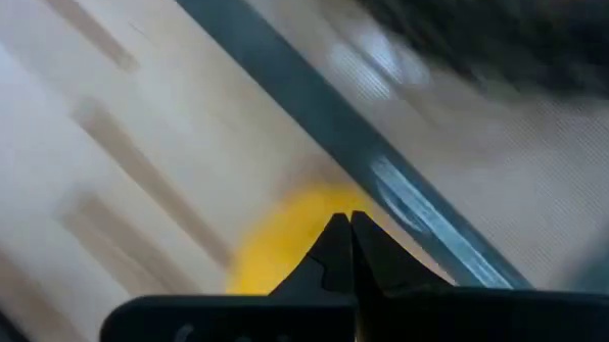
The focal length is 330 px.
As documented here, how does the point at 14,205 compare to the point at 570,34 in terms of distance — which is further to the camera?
the point at 14,205

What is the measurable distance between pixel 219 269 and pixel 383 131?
10.7cm

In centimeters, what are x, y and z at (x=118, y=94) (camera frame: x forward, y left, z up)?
(17.1, 9.5, 3.9)

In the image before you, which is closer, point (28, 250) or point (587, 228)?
point (587, 228)

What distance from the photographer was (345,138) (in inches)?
6.34

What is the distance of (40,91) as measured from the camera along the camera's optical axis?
175mm

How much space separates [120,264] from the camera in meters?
0.172

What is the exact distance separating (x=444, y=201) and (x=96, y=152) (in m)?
0.177

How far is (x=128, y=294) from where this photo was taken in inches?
6.76

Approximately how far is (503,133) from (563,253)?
64 millimetres

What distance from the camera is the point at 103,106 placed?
172 millimetres

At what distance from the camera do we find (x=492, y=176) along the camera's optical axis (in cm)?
15.5

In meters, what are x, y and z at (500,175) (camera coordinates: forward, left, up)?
(0.155, -0.093, -0.002)

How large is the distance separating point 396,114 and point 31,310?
0.704ft

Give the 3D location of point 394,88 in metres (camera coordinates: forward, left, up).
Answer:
(0.158, -0.043, 0.040)

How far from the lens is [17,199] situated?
0.579 ft

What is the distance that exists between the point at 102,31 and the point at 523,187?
0.731ft

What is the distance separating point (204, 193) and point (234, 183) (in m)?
0.016

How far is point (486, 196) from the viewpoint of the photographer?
15.6 cm

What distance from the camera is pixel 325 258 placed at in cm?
7.2
